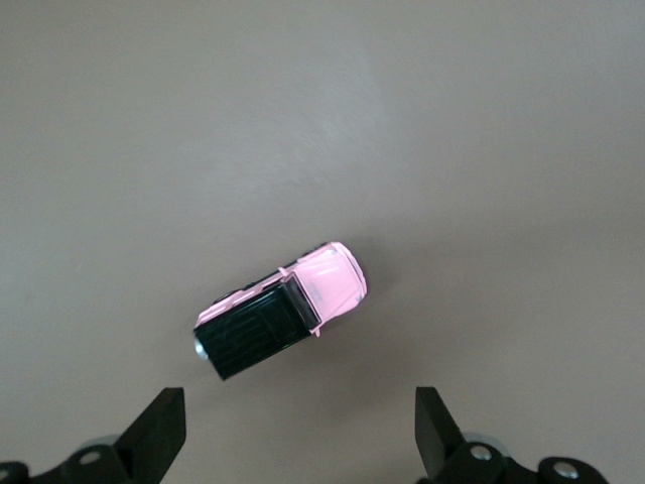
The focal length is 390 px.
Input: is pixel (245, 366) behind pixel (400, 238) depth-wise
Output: No
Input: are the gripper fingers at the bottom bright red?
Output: no, the gripper fingers are black.
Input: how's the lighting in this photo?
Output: soft and a bit dim
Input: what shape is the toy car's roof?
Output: it's roughly rectangular.
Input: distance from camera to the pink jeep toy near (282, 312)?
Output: 0.262m
